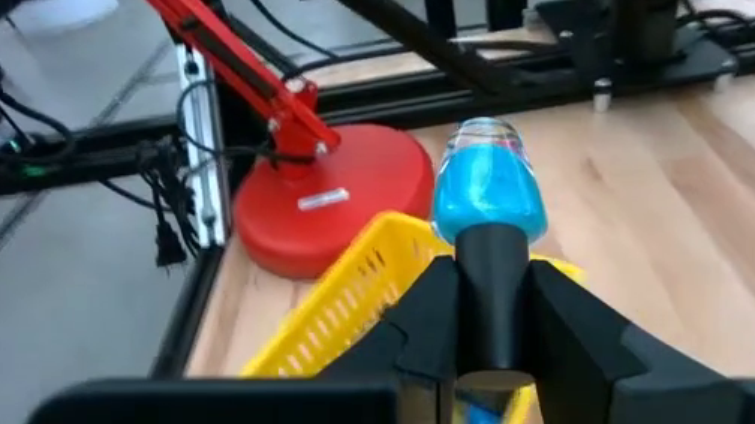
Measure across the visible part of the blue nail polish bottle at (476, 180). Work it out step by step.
Real span ≈ 2.3 cm
Endpoints: (437, 181), (536, 179)
Span in the image = sqrt((536 - 437)^2 + (181 - 179)^2) = 99 px
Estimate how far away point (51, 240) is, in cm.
158.8
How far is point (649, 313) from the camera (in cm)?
26.4
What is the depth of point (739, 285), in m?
0.270
